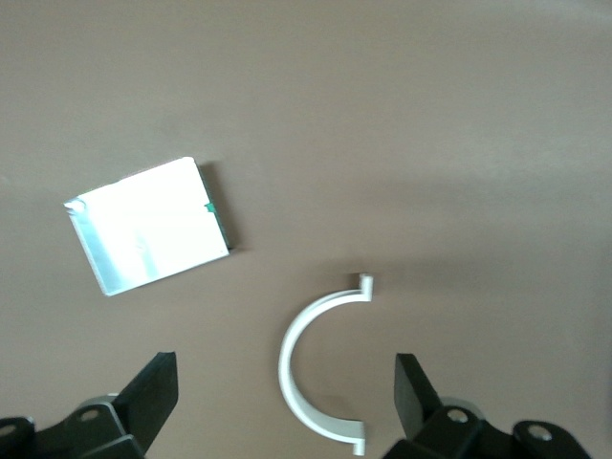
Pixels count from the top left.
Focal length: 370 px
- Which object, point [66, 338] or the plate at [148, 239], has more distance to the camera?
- Point [66, 338] is deeper.
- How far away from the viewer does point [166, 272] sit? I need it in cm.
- Depth: 35.8 centimeters.
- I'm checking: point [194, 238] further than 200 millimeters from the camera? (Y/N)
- Y
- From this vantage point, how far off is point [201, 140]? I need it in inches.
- Point [201, 140] sits about 14.9 inches away.
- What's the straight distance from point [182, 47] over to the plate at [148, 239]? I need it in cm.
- My estimate is 19.3 centimeters.
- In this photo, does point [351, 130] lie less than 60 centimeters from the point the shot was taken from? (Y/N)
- Y
